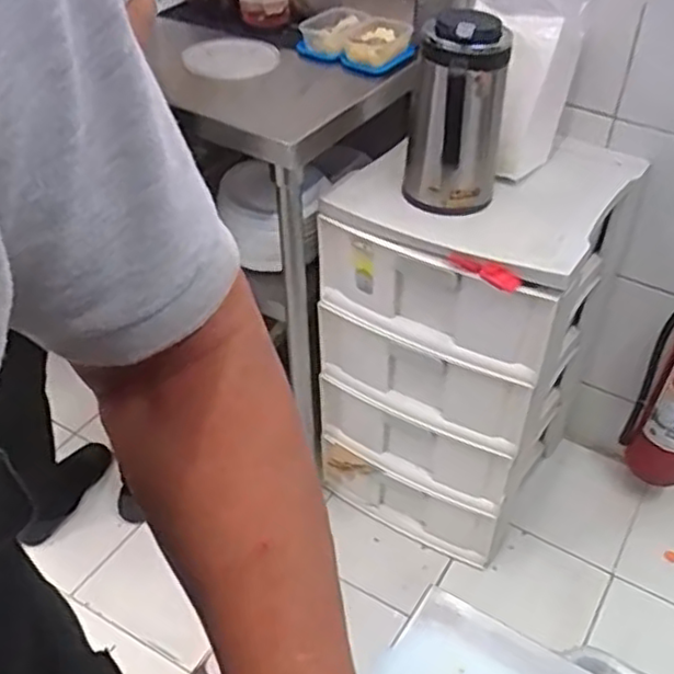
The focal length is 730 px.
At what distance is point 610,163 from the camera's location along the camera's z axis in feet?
4.312

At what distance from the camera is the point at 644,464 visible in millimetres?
1657

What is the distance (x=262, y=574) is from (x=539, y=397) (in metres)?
1.283

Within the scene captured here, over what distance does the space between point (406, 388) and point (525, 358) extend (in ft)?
0.844

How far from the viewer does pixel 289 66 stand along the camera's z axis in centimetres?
127.1

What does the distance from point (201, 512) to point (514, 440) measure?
0.974 metres

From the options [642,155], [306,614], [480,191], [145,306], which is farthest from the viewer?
[642,155]

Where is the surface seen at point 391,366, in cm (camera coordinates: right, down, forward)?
(9.7, 5.3, 127.8)

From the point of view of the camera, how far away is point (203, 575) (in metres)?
0.332

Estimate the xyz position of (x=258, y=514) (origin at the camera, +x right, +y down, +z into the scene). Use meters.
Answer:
(-0.036, 0.081, 0.333)

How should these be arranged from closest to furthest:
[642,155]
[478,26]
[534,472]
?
1. [478,26]
2. [642,155]
3. [534,472]

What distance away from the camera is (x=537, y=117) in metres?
1.203

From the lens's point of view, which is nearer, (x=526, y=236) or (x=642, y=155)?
(x=526, y=236)

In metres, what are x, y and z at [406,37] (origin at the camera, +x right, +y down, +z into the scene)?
(0.112, -0.477, 1.195)

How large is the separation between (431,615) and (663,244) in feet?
3.626

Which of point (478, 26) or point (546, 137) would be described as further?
point (546, 137)

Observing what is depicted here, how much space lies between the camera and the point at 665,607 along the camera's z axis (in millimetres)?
1479

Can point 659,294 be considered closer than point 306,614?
No

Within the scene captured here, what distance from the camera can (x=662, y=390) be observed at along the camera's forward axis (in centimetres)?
146.0

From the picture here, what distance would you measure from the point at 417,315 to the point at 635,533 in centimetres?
83.7

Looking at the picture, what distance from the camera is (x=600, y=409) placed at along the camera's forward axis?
5.566ft

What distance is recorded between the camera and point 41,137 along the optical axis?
0.230 meters

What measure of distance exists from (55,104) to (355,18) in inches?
42.96
